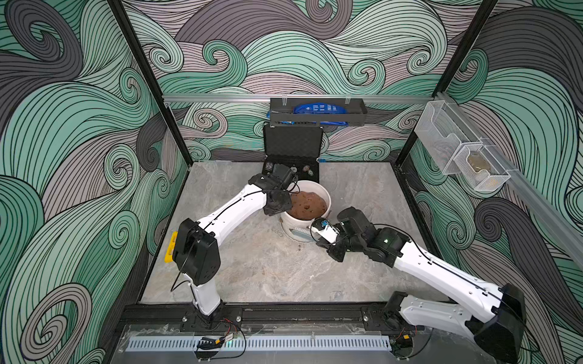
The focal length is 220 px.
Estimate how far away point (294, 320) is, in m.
0.76
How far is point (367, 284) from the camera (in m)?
0.82
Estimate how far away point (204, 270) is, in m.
0.46
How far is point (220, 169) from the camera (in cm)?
121.5
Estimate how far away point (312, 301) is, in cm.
79.9
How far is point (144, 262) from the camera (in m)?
0.88
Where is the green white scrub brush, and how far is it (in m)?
(301, 231), 0.750 m
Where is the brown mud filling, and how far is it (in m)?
(308, 206), 0.920 m
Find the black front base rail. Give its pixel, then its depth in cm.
(184, 315), 73.8 cm
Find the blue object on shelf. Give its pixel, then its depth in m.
(301, 109), 0.946 m
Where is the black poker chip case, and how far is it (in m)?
(298, 147), 1.152 m
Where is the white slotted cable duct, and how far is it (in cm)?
(135, 343), 70.4 cm
